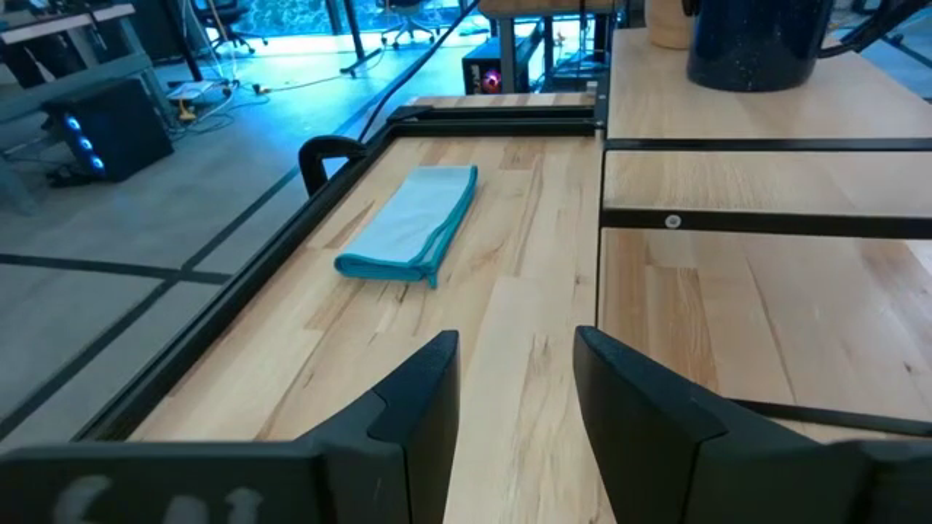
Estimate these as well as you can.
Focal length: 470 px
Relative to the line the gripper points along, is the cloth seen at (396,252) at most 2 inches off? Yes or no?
no
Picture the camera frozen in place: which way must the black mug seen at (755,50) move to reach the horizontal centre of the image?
left
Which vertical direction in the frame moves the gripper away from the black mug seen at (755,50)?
down
